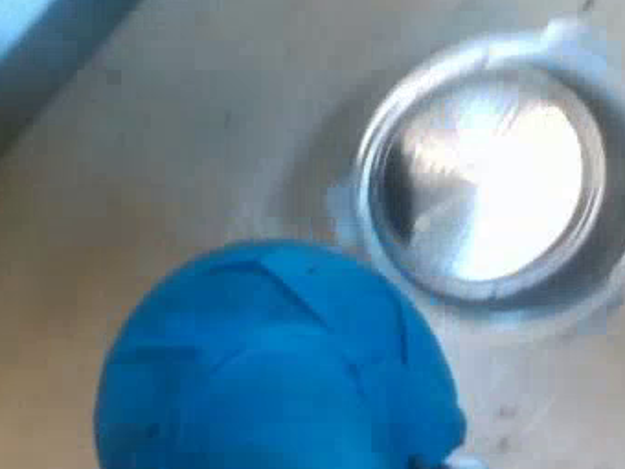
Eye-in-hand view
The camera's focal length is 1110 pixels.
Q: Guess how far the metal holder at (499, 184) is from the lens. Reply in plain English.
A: Looking through the camera, the metal holder at (499, 184) is about 230 millimetres away.
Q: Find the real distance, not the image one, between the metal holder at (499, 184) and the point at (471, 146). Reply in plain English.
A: A string stretched from the metal holder at (499, 184) to the point at (471, 146) would measure 10 millimetres.
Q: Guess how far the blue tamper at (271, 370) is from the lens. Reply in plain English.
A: The camera's distance to the blue tamper at (271, 370) comes out to 123 millimetres.
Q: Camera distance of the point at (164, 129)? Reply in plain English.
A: The camera's distance to the point at (164, 129) comes out to 250 millimetres.
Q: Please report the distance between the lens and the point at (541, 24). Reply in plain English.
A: In this image, the depth of the point at (541, 24) is roughly 262 millimetres.
